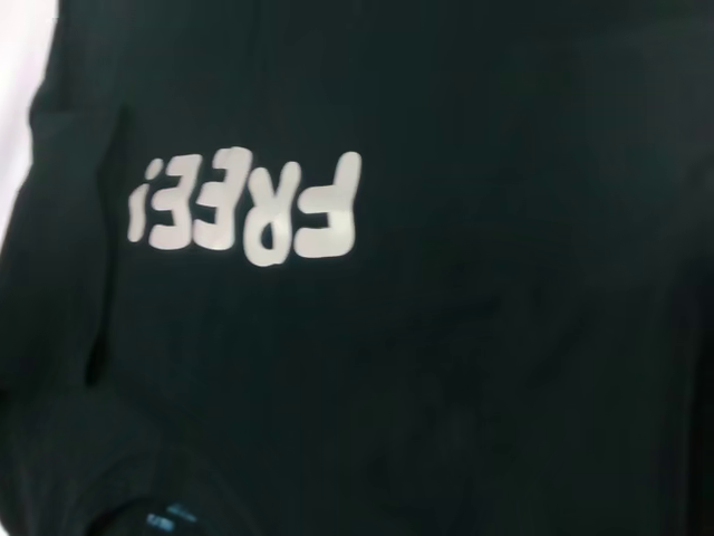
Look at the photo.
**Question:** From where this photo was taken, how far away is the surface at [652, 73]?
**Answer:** 215 millimeters

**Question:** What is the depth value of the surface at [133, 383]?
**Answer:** 364 millimeters

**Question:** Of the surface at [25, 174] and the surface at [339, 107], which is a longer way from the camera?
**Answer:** the surface at [25, 174]

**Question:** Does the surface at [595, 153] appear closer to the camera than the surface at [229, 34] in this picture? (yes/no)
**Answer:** yes

